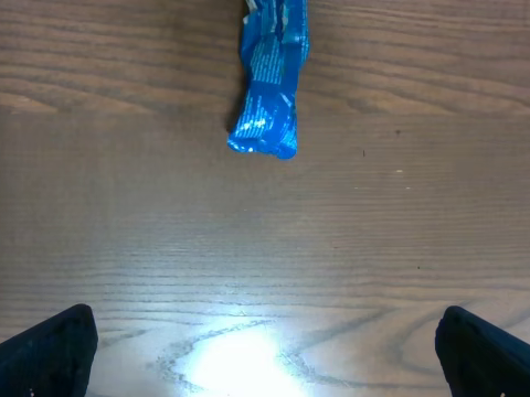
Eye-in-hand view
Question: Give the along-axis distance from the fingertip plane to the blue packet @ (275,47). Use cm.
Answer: 23.0 cm

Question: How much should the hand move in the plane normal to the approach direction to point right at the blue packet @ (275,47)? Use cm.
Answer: right 0.8 cm; up 5.6 cm

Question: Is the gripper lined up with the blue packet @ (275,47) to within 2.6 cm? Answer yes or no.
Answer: no

